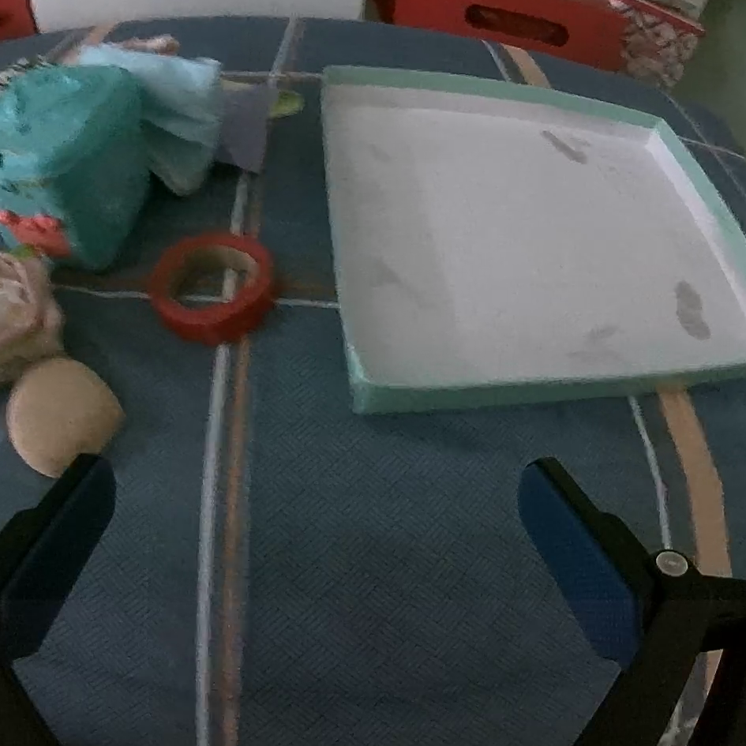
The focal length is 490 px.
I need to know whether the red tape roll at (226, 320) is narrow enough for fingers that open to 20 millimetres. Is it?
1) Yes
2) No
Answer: 2
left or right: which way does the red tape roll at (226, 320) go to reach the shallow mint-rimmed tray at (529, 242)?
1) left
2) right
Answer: 2
